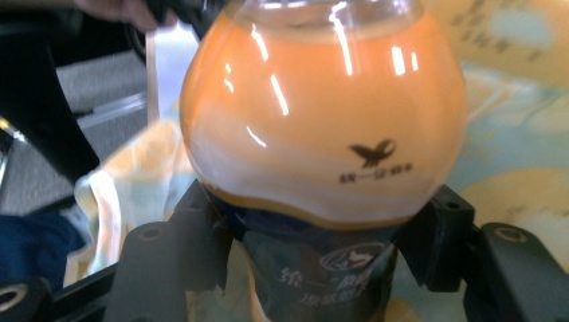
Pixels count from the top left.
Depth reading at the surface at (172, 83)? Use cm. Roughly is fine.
29 cm
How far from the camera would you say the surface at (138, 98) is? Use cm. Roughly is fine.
132 cm
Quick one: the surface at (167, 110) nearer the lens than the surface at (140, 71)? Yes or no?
Yes
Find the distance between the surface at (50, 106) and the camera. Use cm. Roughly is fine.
38 cm
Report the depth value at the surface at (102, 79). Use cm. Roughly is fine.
144 cm
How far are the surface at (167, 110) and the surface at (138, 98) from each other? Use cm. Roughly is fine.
121 cm
